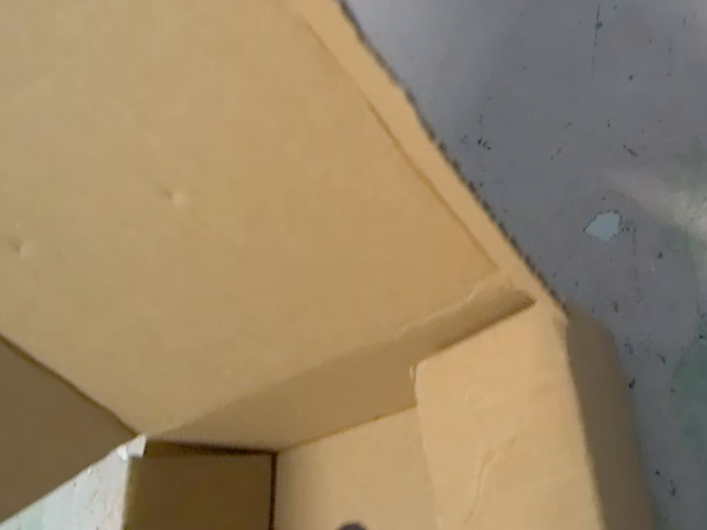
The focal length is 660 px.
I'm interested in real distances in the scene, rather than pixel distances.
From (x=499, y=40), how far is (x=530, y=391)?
0.510 feet

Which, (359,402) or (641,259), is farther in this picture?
(359,402)

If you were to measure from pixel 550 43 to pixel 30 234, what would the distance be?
6.81 inches

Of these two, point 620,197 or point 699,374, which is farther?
point 620,197

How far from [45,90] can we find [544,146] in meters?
0.152

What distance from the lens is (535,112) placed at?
0.238 metres

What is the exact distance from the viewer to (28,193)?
17.5 centimetres

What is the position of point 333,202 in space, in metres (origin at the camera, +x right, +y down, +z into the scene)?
(-0.003, -0.013, 0.156)

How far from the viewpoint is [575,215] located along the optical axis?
0.715ft

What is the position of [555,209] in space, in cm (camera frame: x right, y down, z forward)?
(7.1, -1.7, 22.4)

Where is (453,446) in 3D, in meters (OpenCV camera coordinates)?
(0.026, 0.042, 0.170)

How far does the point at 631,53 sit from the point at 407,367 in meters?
0.128

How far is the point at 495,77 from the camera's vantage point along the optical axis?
0.254 metres

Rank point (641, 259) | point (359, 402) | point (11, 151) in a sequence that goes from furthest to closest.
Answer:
point (359, 402) > point (641, 259) > point (11, 151)

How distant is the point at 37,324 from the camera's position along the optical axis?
21.3 centimetres

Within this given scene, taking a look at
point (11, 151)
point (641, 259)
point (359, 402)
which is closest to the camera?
point (11, 151)

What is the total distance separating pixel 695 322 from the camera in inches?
7.23

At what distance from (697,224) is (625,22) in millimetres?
80

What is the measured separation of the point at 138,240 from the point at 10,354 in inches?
2.66

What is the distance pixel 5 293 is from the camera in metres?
0.206

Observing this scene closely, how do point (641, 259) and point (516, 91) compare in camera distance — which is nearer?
point (641, 259)

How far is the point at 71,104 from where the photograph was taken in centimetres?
15.1

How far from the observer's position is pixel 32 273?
19.7cm
